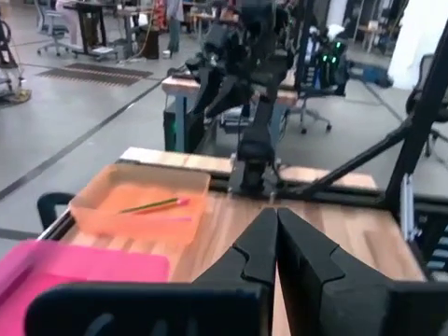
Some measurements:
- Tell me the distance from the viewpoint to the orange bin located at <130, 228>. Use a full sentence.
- The orange bin located at <130, 228> has a depth from the camera of 0.64 metres.
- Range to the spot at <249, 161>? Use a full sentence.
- The distance between the lens and the spot at <249, 161> is 0.76 metres.
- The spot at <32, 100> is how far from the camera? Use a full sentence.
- Judging by eye, the spot at <32, 100> is 3.79 metres from the camera.
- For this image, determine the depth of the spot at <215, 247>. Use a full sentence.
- From where the picture was taken, the spot at <215, 247> is about 0.63 metres away.
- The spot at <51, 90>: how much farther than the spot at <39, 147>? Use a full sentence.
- Along the viewing axis, the spot at <51, 90> lies beyond the spot at <39, 147> by 1.37 metres.
